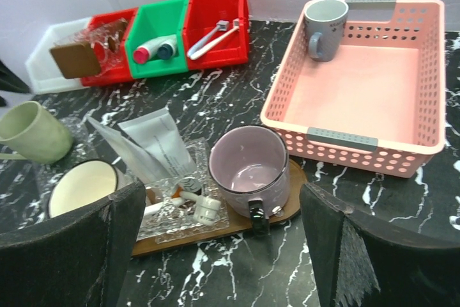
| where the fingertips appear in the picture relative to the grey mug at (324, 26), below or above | below |
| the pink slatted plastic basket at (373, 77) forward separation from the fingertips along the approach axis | 0.320 m |
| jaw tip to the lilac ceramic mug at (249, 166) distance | 0.229 m |
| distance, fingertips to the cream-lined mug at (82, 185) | 0.247 m |
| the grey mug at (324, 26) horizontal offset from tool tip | right: 0.155 m |
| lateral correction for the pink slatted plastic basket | right: 0.247 m |
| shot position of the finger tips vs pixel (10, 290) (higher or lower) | higher |
